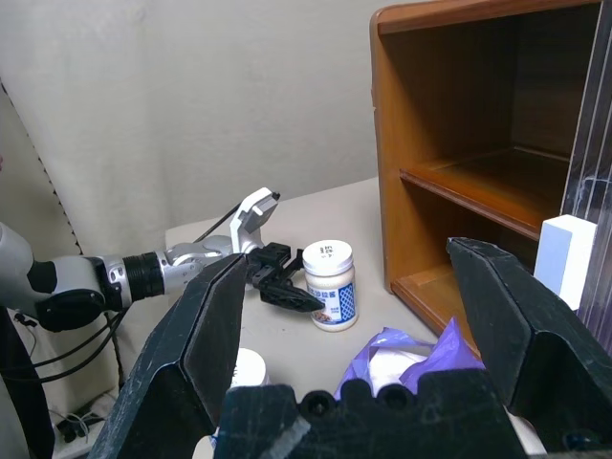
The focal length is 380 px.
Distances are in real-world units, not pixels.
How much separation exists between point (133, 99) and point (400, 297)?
0.564 metres

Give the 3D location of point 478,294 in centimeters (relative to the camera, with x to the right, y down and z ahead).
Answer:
(4.0, 1.4, 8.5)

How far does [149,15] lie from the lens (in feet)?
2.003

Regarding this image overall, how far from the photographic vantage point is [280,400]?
0.059m

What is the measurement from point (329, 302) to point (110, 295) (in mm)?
204

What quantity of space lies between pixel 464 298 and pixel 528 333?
29 millimetres

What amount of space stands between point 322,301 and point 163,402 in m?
0.293

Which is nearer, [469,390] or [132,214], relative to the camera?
[469,390]

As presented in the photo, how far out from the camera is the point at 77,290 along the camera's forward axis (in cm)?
32.4

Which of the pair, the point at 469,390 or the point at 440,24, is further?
the point at 440,24

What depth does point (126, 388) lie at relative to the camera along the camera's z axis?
2.47 inches

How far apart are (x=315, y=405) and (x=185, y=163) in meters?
0.734

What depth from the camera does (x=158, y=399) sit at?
2.44 inches

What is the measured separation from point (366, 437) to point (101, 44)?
71.9 centimetres

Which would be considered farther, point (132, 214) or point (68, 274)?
point (132, 214)

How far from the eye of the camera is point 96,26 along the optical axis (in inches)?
23.10

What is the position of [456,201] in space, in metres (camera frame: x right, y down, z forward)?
(0.116, -0.022, 0.280)

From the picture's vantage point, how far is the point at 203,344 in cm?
7.1

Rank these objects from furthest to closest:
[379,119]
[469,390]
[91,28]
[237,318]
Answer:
[91,28], [379,119], [237,318], [469,390]

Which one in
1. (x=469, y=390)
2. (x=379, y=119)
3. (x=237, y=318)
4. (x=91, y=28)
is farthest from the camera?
(x=91, y=28)

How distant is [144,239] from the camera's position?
2.502 ft

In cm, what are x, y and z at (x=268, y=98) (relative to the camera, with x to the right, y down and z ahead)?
(-6.5, -26.1, 74.0)

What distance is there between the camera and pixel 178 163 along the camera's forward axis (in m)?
0.732
